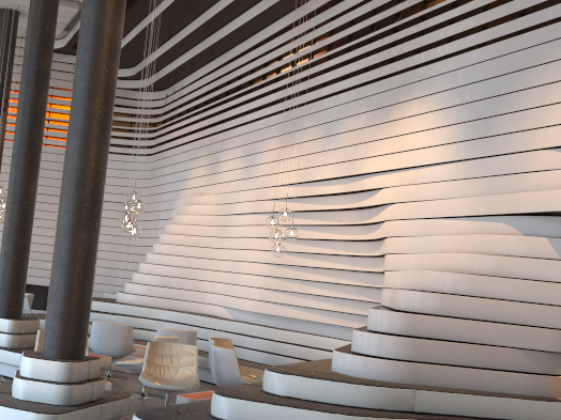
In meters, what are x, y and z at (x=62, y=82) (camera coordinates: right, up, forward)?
(-4.74, 2.77, 20.45)

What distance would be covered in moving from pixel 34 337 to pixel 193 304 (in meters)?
3.53

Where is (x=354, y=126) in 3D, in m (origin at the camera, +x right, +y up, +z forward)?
(0.86, 0.97, 11.10)

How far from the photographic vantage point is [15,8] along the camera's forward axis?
17.2 m

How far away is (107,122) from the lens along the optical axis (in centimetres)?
812

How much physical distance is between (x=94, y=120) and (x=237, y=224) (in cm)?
657

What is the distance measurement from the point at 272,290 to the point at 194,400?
14.6 ft

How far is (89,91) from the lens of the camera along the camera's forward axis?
8031 mm

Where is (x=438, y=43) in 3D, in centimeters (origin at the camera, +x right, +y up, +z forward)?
(160, 169, 973)

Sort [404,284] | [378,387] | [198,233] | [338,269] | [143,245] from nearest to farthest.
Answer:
[378,387], [404,284], [338,269], [198,233], [143,245]

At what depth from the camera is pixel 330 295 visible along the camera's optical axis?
1221cm

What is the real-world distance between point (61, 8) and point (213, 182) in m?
4.35

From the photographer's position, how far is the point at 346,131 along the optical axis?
11357mm

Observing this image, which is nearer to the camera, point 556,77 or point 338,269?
point 556,77

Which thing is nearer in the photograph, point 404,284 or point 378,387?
point 378,387

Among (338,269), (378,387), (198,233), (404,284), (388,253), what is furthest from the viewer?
(198,233)

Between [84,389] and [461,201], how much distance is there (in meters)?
3.78

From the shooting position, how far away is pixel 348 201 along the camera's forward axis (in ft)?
37.1

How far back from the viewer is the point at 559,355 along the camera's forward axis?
293 inches

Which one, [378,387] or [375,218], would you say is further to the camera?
[375,218]

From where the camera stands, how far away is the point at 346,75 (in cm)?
1159

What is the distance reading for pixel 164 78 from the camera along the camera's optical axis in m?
19.2

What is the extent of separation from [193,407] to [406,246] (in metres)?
3.34
